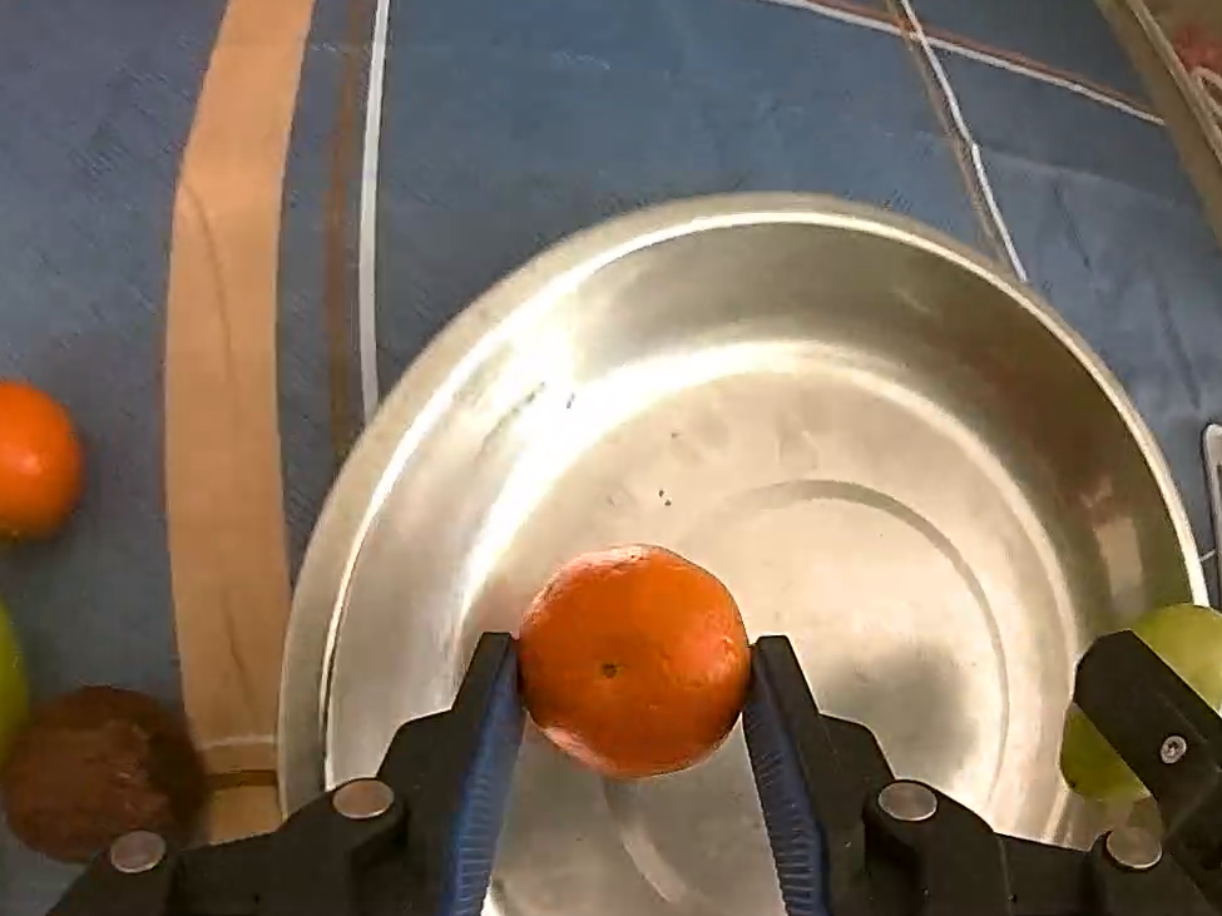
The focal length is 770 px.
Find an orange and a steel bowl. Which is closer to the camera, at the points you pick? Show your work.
Orange: pixel (636, 652), depth: about 10.1 cm
Steel bowl: pixel (810, 397), depth: about 18.5 cm
Compare the depths: 10.1 < 18.5
Closer to the camera: orange
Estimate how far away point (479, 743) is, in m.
0.086
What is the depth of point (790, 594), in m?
0.172
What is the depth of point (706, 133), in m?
0.198
